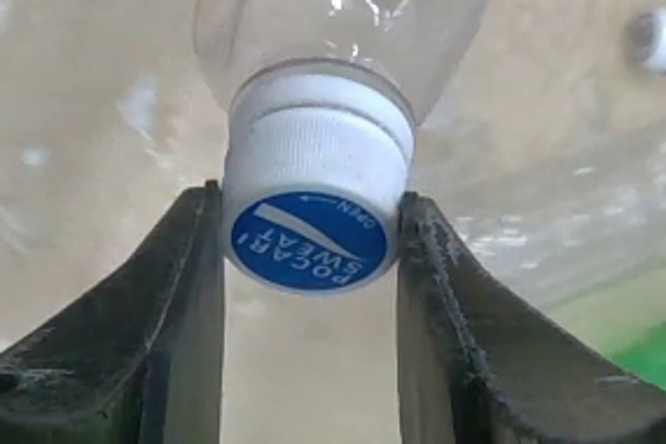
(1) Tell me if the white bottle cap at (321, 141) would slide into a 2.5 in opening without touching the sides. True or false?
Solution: True
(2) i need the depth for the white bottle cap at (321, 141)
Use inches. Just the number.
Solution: 5.4
